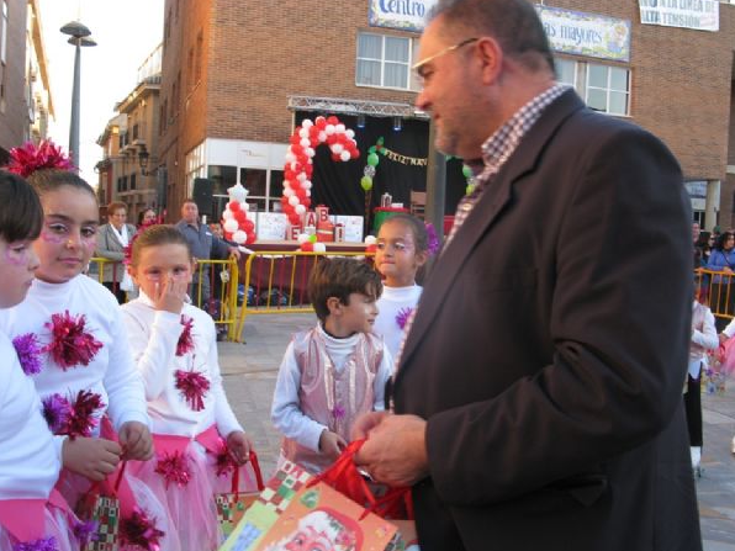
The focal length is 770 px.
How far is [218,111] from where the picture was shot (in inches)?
873

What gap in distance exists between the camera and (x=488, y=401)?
158 centimetres

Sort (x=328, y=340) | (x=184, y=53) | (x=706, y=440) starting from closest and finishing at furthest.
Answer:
(x=328, y=340)
(x=706, y=440)
(x=184, y=53)

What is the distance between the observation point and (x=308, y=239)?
52.8 feet

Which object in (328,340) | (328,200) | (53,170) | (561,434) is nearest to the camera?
(561,434)

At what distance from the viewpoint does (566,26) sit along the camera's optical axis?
25514 mm

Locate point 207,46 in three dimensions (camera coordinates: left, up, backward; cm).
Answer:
(457, 657, -2218)

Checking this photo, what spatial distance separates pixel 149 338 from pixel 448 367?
210cm

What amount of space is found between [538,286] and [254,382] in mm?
7108

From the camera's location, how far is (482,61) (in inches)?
70.9

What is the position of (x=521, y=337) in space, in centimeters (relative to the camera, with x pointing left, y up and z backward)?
(-32, -13, -160)

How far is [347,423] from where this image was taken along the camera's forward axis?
3.41m

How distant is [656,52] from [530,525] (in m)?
28.4

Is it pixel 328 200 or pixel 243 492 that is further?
pixel 328 200

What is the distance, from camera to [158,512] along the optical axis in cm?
310

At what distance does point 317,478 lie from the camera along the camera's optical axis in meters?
1.86

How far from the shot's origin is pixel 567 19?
83.6 ft

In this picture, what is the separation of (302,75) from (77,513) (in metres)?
21.0

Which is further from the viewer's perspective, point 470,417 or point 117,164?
point 117,164

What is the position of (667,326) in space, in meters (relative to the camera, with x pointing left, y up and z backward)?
(-0.56, -0.09, -1.44)

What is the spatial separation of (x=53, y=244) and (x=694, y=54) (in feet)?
95.5

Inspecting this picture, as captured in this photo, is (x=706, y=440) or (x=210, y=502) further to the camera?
(x=706, y=440)

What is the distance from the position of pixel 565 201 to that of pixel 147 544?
2201mm
